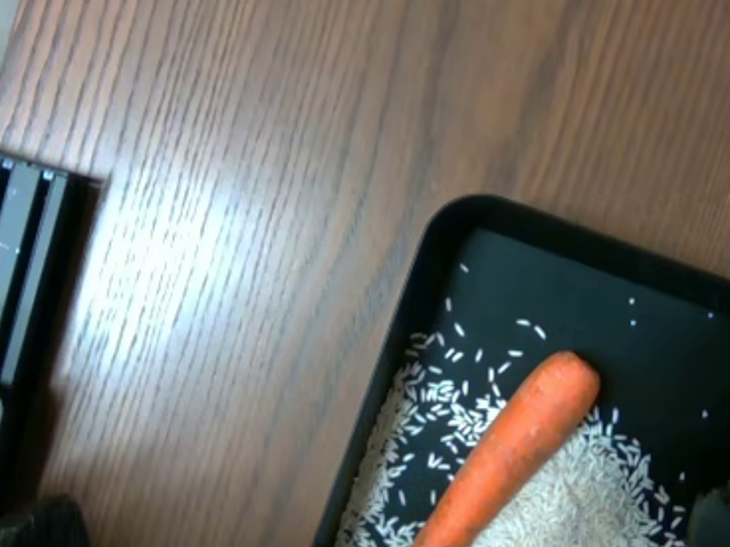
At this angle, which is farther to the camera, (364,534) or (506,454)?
(364,534)

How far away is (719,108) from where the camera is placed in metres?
0.30

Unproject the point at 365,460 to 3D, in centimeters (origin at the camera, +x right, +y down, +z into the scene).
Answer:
(0.1, 9.0, 30.5)

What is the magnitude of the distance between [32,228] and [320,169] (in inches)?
5.34

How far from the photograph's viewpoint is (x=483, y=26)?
30.5 cm

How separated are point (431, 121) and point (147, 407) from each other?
19.5 cm

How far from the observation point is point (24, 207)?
302 mm

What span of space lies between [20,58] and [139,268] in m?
0.12

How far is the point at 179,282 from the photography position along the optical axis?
0.32 meters

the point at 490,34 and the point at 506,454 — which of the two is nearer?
the point at 506,454

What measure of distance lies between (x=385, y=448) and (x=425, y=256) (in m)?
0.10

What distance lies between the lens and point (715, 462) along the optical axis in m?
0.29

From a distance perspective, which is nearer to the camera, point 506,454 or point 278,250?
point 506,454

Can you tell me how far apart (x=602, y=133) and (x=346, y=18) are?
132mm

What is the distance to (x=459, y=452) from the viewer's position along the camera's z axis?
0.30m

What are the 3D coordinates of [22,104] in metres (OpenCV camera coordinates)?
(-0.165, -0.082, 0.320)

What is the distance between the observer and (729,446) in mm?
290

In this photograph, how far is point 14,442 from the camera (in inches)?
12.29

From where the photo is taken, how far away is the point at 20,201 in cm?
30.3

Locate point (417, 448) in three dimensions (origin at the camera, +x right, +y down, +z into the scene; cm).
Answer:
(2.5, 8.4, 30.3)

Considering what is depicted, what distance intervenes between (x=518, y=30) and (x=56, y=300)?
0.842 feet
